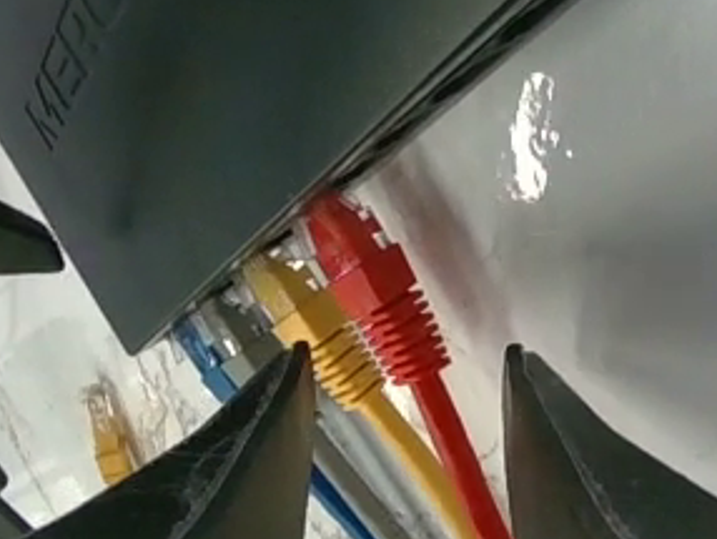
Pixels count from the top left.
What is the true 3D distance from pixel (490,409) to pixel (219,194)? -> 6.2 cm
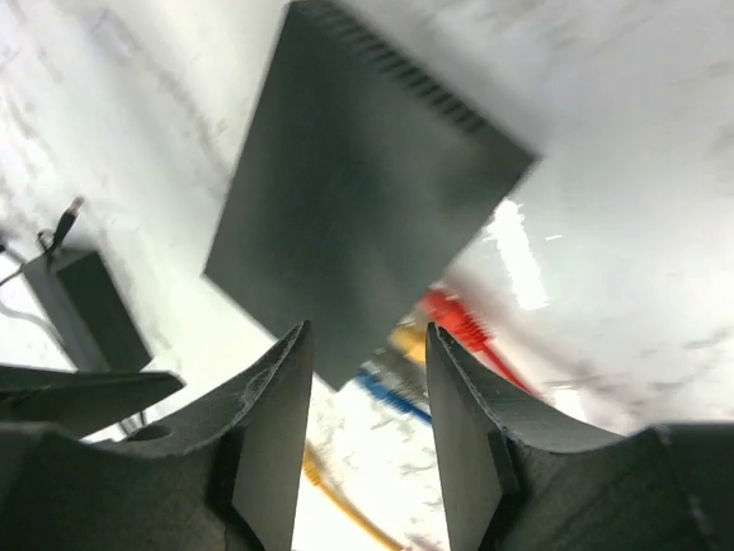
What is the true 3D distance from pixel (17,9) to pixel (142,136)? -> 10.5 cm
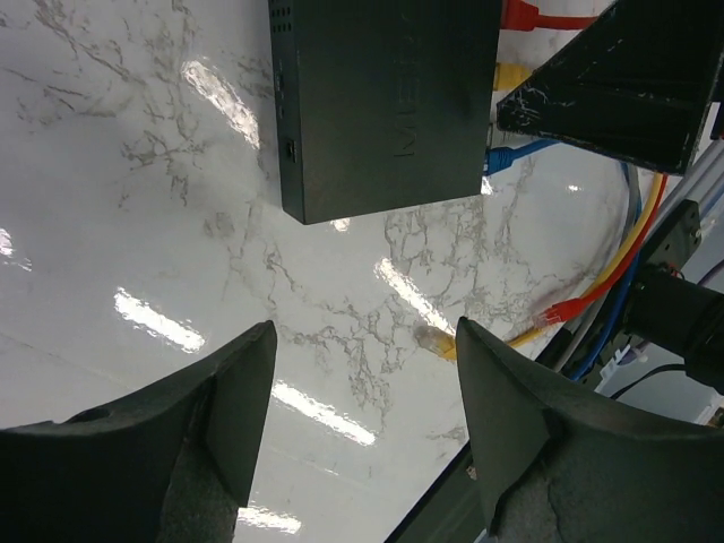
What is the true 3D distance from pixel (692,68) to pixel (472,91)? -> 8.5 cm
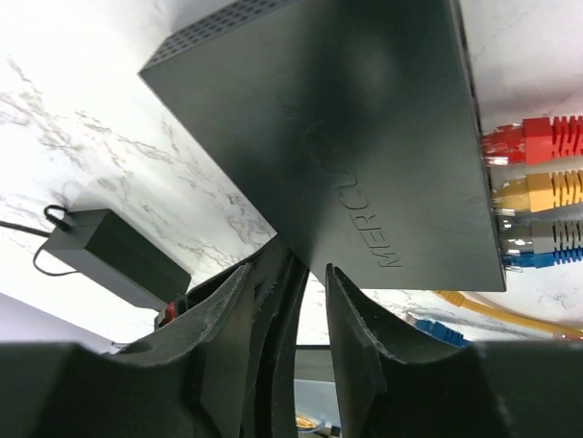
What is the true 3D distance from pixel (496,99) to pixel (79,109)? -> 19.6 cm
